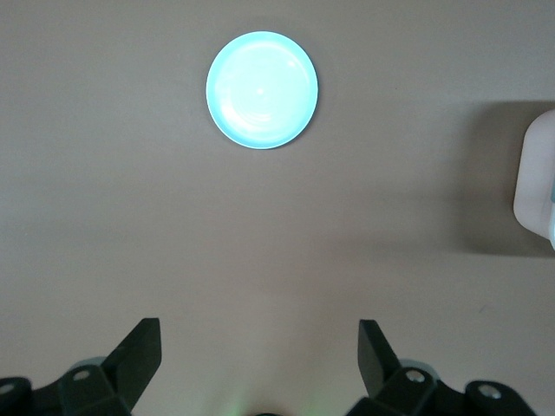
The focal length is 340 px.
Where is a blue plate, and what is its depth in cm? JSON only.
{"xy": [262, 89], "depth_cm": 56.1}
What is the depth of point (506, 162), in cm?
55.4
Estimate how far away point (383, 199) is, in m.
0.583
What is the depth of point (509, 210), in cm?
56.8
